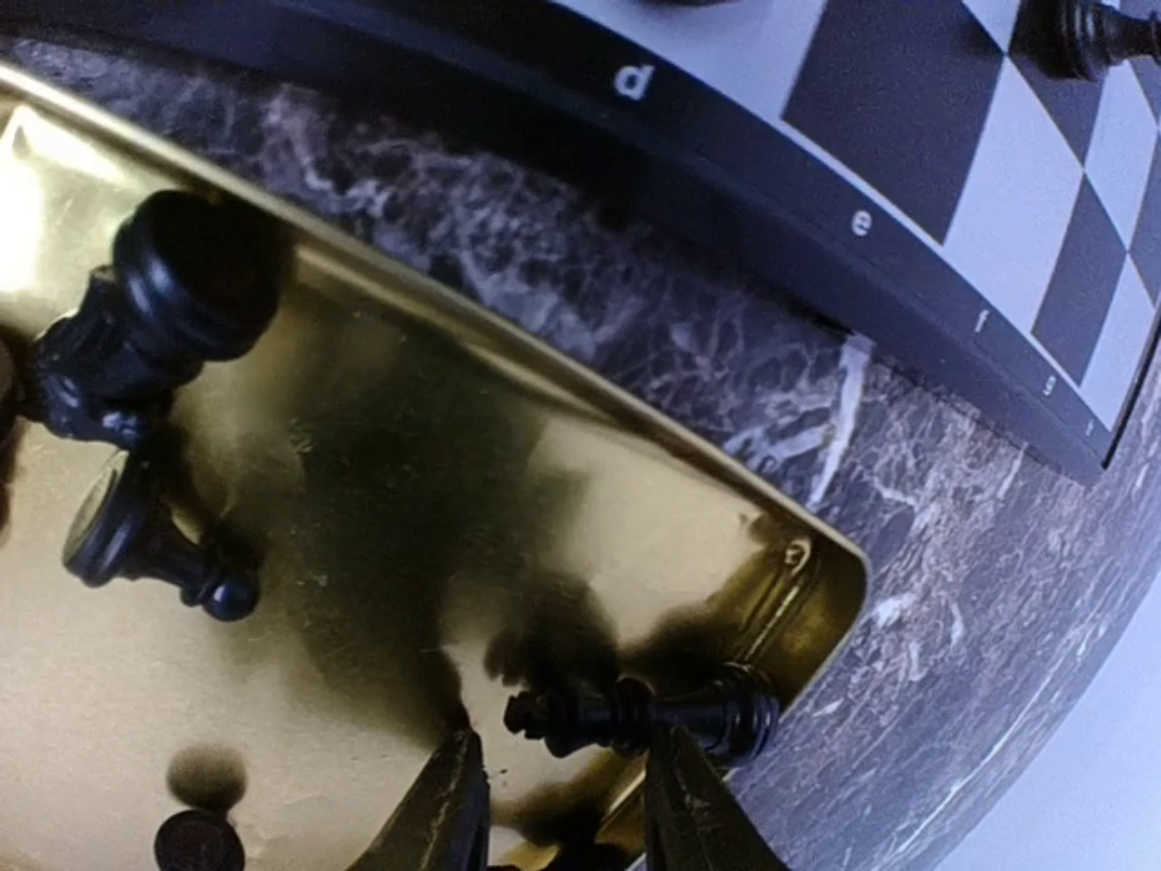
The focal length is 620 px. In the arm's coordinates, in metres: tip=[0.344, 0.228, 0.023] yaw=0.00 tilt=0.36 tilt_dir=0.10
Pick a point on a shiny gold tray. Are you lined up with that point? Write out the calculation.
Shiny gold tray: pixel (468, 516)
Going straight down, the gripper lands at: (566, 753)
Error right in the picture ≈ -0.011 m
Error up in the picture ≈ 0.044 m
Picture right, in the arm's axes = (cos(yaw), sin(yaw)) = (cos(0.00), sin(0.00)) = (1.000, 0.000)
Picture up, in the arm's axes = (-sin(yaw), cos(yaw)) = (0.000, 1.000)
Move = error right * picture right + error up * picture up = -0.011 * (1.000, 0.000) + 0.044 * (0.000, 1.000) = (-0.011, 0.044) m
Goal = tip + move = (0.344, 0.228) + (-0.011, 0.044) = (0.333, 0.272) m
Length of the move = sqrt((-0.011)^2 + 0.044^2) = 0.045 m
Lined up (within 0.02 m)? 0.045 >= 0.02, so no
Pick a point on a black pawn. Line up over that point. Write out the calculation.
Black pawn: pixel (195, 839)
Going straight down, the gripper lands at: (566, 753)
Error right in the picture ≈ -0.066 m
Error up in the picture ≈ -0.006 m
Picture right, in the arm's axes = (cos(yaw), sin(yaw)) = (cos(0.00), sin(0.00)) = (1.000, 0.000)
Picture up, in the arm's axes = (-sin(yaw), cos(yaw)) = (0.000, 1.000)
Move = error right * picture right + error up * picture up = -0.066 * (1.000, 0.000) + (-0.006) * (0.000, 1.000) = (-0.066, -0.006) m
Goal = tip + move = (0.344, 0.228) + (-0.066, -0.006) = (0.278, 0.222) m
Length of the move = sqrt((-0.066)^2 + (-0.006)^2) = 0.066 m
Lined up before moving (within 0.02 m)? 0.066 >= 0.02, so no
